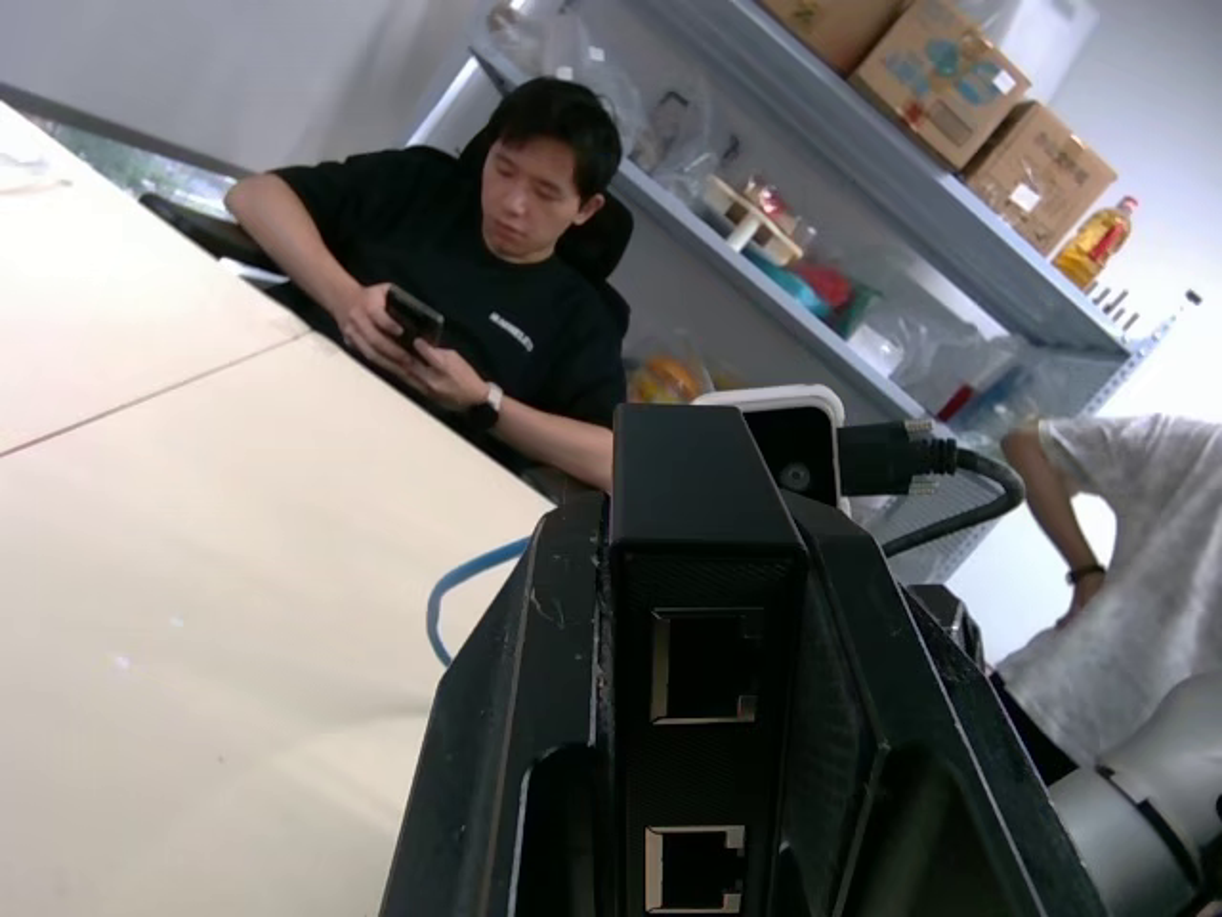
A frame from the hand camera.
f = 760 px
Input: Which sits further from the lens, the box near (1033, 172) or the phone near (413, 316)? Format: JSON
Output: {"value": "box"}
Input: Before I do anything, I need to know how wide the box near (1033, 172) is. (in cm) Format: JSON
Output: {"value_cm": 24.4}
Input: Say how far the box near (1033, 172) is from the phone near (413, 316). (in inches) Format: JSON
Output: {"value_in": 51.2}
